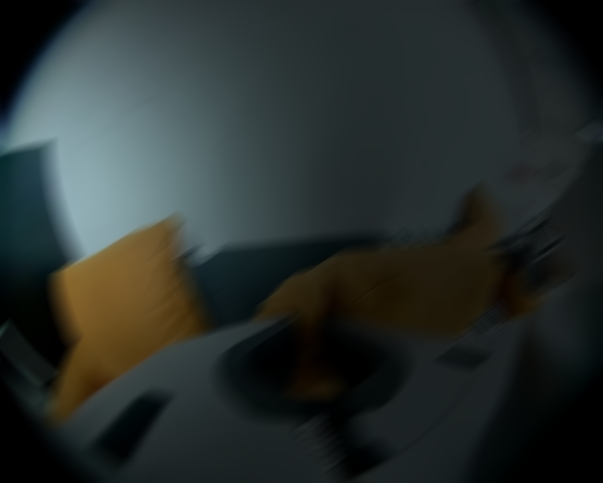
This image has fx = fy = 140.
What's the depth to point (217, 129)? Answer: 15.0 cm
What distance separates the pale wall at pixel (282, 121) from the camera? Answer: 16.7 cm
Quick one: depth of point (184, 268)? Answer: 17.9 cm
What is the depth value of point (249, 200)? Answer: 20.7 cm
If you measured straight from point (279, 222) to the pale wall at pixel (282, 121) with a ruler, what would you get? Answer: 15.4 cm
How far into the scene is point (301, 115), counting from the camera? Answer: 16.8 cm
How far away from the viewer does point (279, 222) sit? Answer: 23.4 cm
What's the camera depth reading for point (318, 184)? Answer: 22.1 cm
